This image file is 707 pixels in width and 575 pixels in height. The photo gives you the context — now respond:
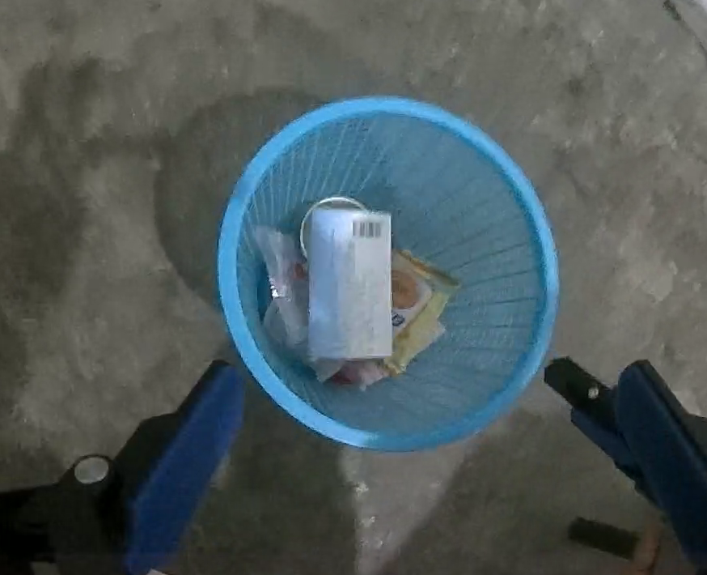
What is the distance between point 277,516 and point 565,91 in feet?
2.342

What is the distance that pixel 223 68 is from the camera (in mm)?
542

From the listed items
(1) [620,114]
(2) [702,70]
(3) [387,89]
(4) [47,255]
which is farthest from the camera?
(2) [702,70]

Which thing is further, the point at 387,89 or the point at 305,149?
the point at 387,89

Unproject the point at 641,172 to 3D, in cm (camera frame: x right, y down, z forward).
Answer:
(47.2, -18.5, 71.1)

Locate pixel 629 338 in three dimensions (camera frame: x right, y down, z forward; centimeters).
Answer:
(40.2, 8.4, 65.4)

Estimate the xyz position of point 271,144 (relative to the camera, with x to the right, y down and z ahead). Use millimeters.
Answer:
(-57, -94, 324)

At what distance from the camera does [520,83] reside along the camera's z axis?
65.9 centimetres

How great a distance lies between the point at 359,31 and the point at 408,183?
0.294 metres

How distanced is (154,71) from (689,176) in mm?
894

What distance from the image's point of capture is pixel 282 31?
567mm

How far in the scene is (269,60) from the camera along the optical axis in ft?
1.831

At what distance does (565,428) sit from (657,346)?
8.41 inches

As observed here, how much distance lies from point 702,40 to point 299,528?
4.170ft

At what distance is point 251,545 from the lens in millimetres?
493

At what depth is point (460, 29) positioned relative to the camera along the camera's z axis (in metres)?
0.642

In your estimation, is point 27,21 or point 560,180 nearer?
point 27,21

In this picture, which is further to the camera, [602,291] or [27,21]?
[602,291]

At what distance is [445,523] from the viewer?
0.554 metres

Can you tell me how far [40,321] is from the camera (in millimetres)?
454

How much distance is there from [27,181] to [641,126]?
924 mm

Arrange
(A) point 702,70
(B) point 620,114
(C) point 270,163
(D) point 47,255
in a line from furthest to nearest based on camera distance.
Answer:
(A) point 702,70
(B) point 620,114
(D) point 47,255
(C) point 270,163

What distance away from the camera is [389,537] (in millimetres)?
534
